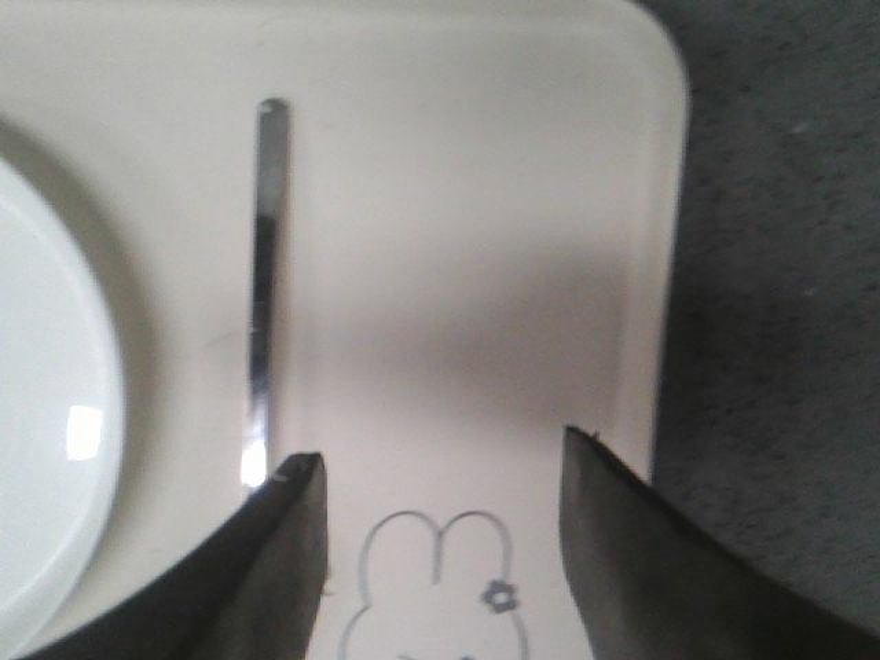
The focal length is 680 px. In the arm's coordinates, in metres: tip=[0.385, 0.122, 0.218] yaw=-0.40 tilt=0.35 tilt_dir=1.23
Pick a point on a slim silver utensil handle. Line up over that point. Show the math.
Slim silver utensil handle: pixel (272, 117)
Where the gripper would land: (456, 410)
Offset right in the image ≈ -0.055 m
Offset up in the image ≈ 0.093 m
Image right, in the arm's axes = (cos(yaw), sin(yaw)) = (cos(-0.40), sin(-0.40)) = (0.921, -0.389)
Image up, in the arm's axes = (-sin(yaw), cos(yaw)) = (0.389, 0.921)
Move = offset right × image right + offset up × image up = -0.055 × (0.921, -0.389) + 0.093 × (0.389, 0.921) = (-0.014, 0.107) m
New position = tip + move = (0.385, 0.122) + (-0.014, 0.107) = (0.371, 0.229) m
Distance to move = √((-0.014)² + 0.107²) = 0.108 m
Lined up to begin with (within 0.02 m)? 0.108 ≥ 0.02, so no
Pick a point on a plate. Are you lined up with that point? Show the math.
Plate: pixel (59, 356)
Where the gripper would land: (456, 410)
Offset right in the image ≈ -0.122 m
Offset up in the image ≈ 0.020 m
Image right, in the arm's axes = (cos(yaw), sin(yaw)) = (cos(-0.40), sin(-0.40)) = (0.921, -0.389)
Image up, in the arm's axes = (-sin(yaw), cos(yaw)) = (0.389, 0.921)
Move = offset right × image right + offset up × image up = -0.122 × (0.921, -0.389) + 0.020 × (0.389, 0.921) = (-0.105, 0.066) m
New position = tip + move = (0.385, 0.122) + (-0.105, 0.066) = (0.280, 0.188) m
Distance to move = √((-0.105)² + 0.066²) = 0.124 m
Lined up (within 0.02 m)? 0.124 ≥ 0.02, so no
